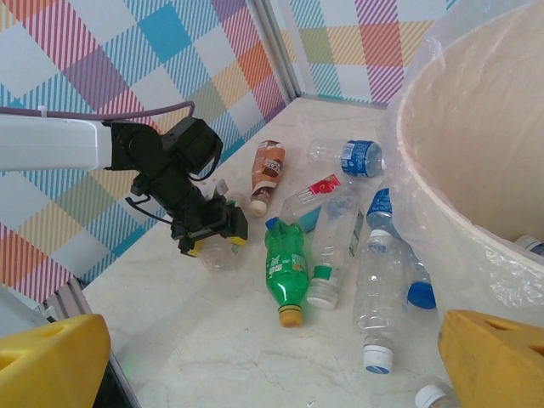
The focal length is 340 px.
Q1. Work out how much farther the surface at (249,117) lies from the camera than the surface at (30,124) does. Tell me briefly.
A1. Around 57.6 cm, I think.

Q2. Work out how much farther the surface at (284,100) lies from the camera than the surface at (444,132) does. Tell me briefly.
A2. Around 69.7 cm, I think.

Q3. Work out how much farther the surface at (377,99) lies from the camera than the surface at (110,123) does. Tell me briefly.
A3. Around 39.1 cm, I think.

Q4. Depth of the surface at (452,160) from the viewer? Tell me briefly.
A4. Approximately 29.4 cm.

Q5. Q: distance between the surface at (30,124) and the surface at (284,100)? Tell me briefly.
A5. My estimate is 73.0 cm.

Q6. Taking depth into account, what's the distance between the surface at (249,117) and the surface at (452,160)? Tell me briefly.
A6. roughly 67.9 cm

